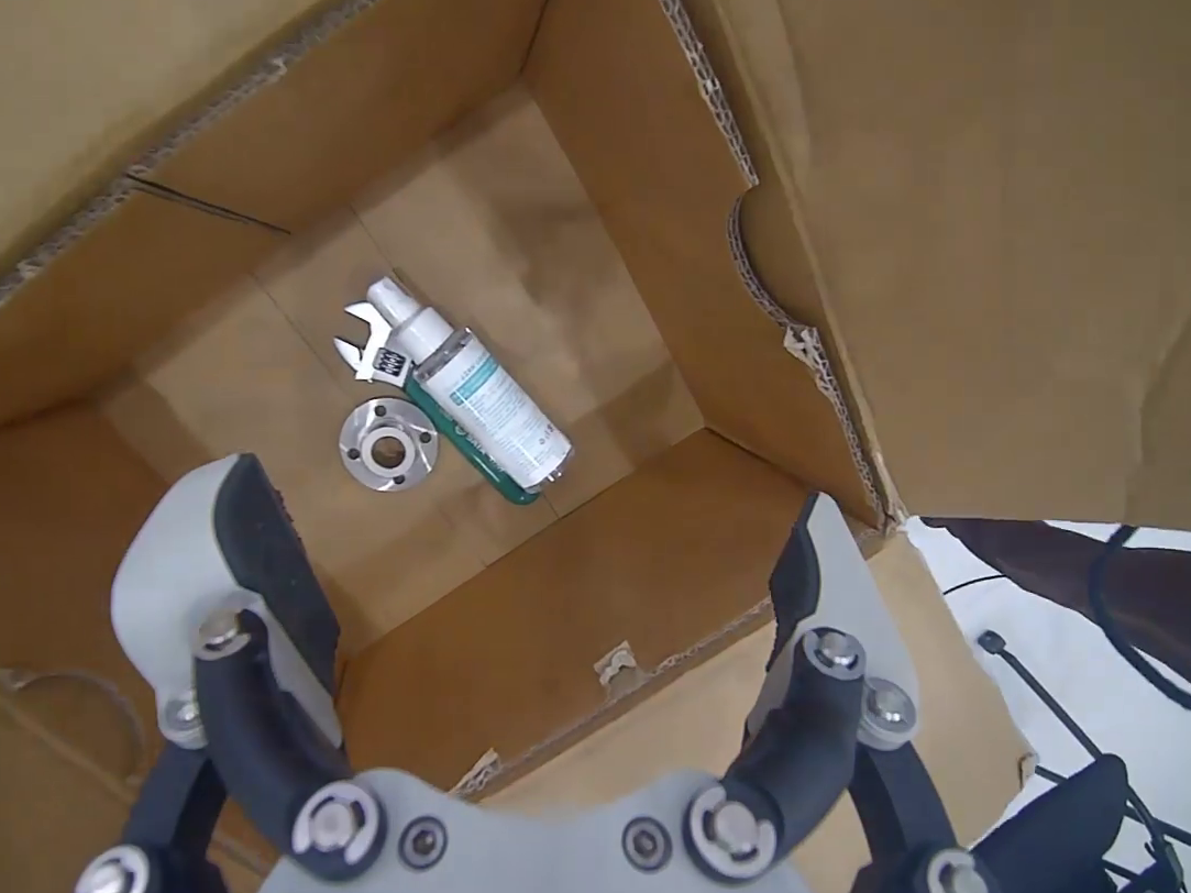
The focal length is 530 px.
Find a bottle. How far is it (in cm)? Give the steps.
Location: (454, 368)
Edge pixels: (373, 282), (558, 476)
Apparent size = sqrt((558 - 373)**2 + (476 - 282)**2) = 268 px
Physical size ~ 13.8 cm
Distance = focal length * physical size / apparent size = 530 * 13.8 / 268 = 27.3 cm
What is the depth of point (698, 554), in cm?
25.4
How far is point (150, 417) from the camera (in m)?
0.276
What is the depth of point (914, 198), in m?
0.123
